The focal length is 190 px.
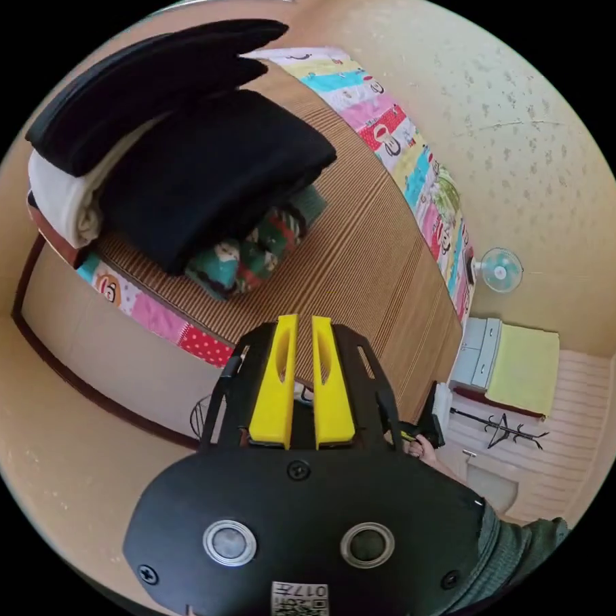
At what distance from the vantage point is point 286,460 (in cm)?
4.6

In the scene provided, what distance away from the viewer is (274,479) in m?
0.040

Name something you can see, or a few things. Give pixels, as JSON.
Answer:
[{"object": "woven bamboo mat", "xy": [373, 247]}]

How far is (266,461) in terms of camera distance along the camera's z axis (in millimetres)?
45

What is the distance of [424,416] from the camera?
3.395ft
